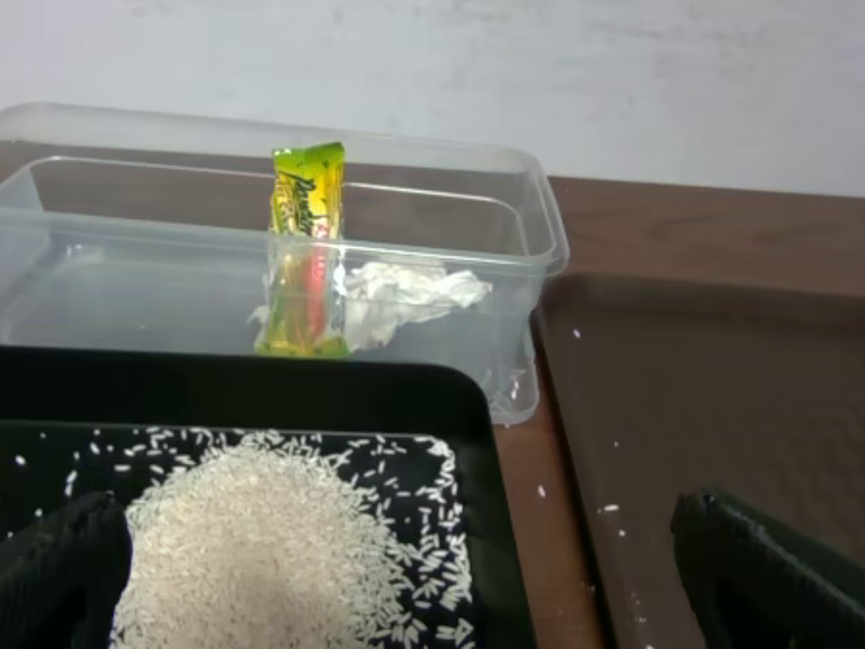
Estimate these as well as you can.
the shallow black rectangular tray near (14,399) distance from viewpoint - 302 mm
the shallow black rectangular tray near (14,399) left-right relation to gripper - left
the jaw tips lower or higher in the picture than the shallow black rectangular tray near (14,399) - lower
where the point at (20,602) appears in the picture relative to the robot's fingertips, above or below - below
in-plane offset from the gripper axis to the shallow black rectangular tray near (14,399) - left 186 mm and down 103 mm
